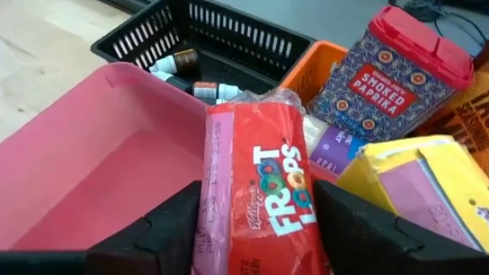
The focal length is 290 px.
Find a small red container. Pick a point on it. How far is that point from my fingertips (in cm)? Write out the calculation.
Where the fingertips would meet: at (257, 190), depth ≈ 10.9 cm
Small red container: at (404, 68), depth ≈ 16.7 cm
Forward = object depth − fingertip depth = 16.7 − 10.9 = 5.8 cm
Right of the fingertips ≈ 9.1 cm
Down from the fingertips ≈ -6.1 cm
Total distance = √(forward² + right² + down²) = √(5.8² + 9.1² + (-6.1)²) = 12.4 cm
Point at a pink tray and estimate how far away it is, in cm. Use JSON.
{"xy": [103, 156], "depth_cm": 24.2}
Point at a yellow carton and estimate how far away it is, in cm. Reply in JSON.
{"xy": [417, 175], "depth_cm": 8.7}
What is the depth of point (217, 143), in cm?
9.7
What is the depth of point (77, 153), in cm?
22.0
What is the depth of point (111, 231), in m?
0.21
